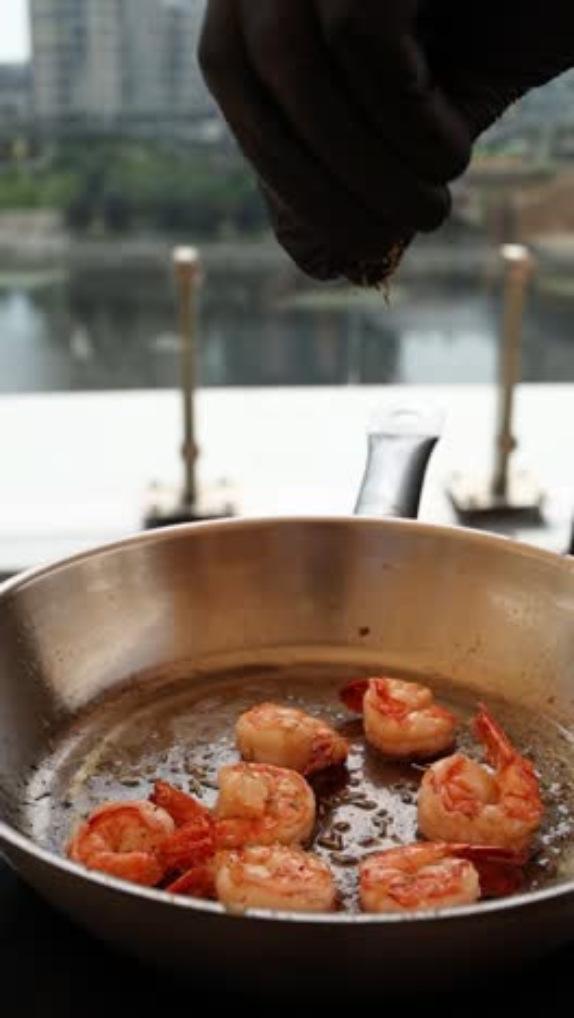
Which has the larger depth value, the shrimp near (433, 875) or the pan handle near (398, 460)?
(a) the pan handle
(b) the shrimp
a
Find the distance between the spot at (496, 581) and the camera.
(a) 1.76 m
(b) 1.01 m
b
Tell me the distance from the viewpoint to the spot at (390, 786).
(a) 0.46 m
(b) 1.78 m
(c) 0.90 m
c
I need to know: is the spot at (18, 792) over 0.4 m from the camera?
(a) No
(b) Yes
b
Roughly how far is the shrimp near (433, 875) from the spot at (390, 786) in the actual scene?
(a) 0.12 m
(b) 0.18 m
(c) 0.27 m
a
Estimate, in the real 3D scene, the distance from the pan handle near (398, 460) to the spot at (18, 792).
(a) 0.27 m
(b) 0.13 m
a
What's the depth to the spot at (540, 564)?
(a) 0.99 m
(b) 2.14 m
a
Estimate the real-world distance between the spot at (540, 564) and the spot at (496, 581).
0.03 m
